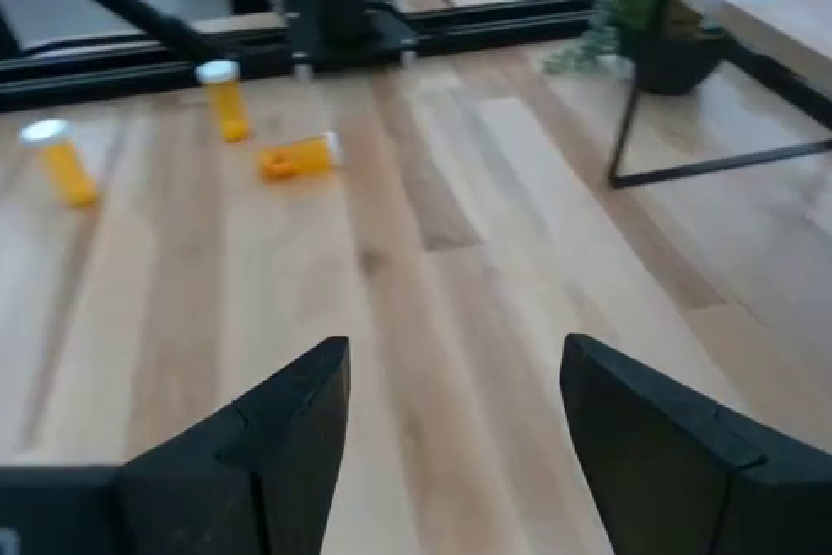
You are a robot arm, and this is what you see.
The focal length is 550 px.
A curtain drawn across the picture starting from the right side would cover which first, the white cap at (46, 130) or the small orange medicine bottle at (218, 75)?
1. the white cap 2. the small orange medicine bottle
2
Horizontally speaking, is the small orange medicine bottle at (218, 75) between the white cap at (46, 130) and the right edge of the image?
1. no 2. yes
2
